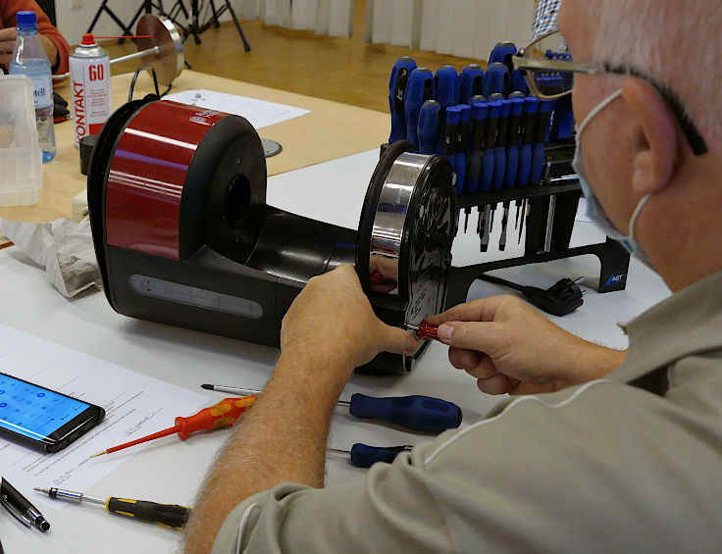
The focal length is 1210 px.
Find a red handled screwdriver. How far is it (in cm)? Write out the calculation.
Pixel: (196, 422)
Edge pixels: (92, 457), (255, 400)
Size in the image = sqrt((255 - 92)^2 + (457 - 400)^2) = 173 px
Real size: about 14.8 cm
Distance from the camera = focal length * real size / size in the image = 1210 * 14.8 / 173 = 103.5 cm
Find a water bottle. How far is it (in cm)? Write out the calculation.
Pixel: (38, 76)
Edge pixels: (23, 12), (50, 159)
Size in the image = sqrt((50 - 23)^2 + (159 - 12)^2) = 149 px
Real size: about 19.1 cm
Distance from the camera = focal length * real size / size in the image = 1210 * 19.1 / 149 = 155.1 cm
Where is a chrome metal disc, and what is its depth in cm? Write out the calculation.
Pixel: (409, 231)
Edge pixels: (405, 322), (411, 145)
Size in the image = sqrt((411 - 405)^2 + (322 - 145)^2) = 177 px
Real size: about 15.7 cm
Distance from the camera = focal length * real size / size in the image = 1210 * 15.7 / 177 = 107.3 cm
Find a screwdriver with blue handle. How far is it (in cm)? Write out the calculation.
Pixel: (389, 410)
Edge pixels: (203, 386), (460, 418)
Size in the image = sqrt((460 - 203)^2 + (418 - 386)^2) = 259 px
Real size: about 22.6 cm
Distance from the camera = focal length * real size / size in the image = 1210 * 22.6 / 259 = 105.6 cm
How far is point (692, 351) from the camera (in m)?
0.728
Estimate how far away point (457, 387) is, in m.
1.125
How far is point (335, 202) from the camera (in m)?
1.487
